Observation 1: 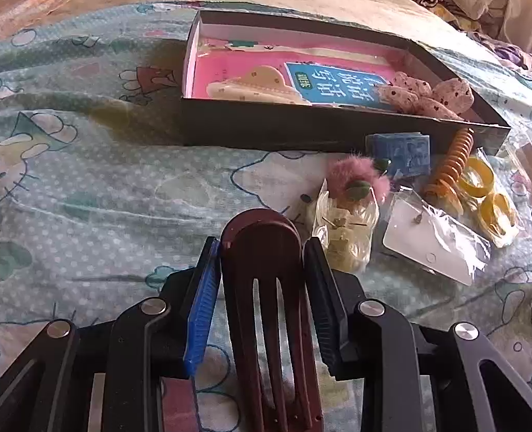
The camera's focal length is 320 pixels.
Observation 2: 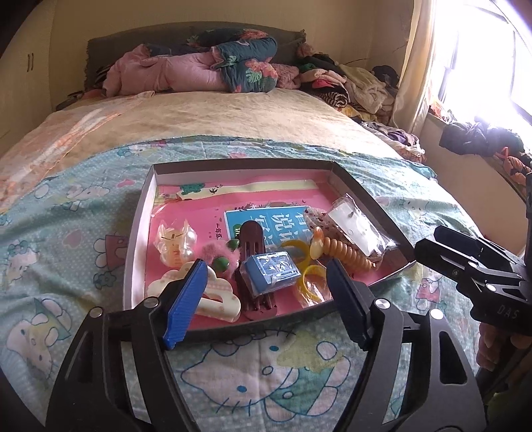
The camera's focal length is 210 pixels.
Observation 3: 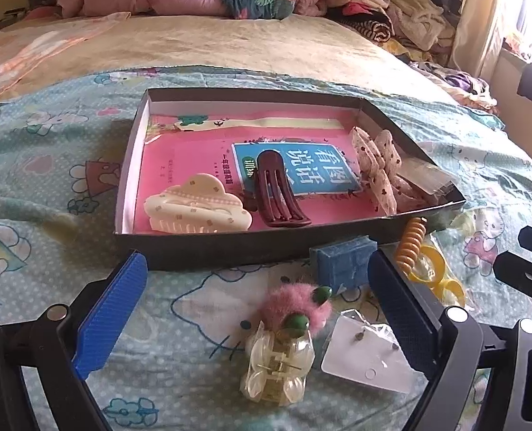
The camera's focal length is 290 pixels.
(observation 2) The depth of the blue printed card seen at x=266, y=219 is 253 millimeters.
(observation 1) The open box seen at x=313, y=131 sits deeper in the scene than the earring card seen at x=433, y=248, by 34 millimeters.
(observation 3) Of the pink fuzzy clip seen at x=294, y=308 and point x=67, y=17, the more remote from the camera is point x=67, y=17.
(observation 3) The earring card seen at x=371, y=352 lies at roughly 160 millimeters from the camera.
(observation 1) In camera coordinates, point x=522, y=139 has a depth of 293 millimeters.
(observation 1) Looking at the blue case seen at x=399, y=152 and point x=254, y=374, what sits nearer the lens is point x=254, y=374.
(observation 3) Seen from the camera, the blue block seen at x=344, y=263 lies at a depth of 181 millimeters.
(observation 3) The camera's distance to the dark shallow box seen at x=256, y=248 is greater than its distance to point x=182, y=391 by 52 millimeters.
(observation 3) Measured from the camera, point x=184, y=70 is 439 millimeters away.
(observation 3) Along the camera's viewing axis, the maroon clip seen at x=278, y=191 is 237 millimeters out.
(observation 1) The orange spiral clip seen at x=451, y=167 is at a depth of 200 millimeters.
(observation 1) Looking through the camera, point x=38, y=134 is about 188 millimeters away.
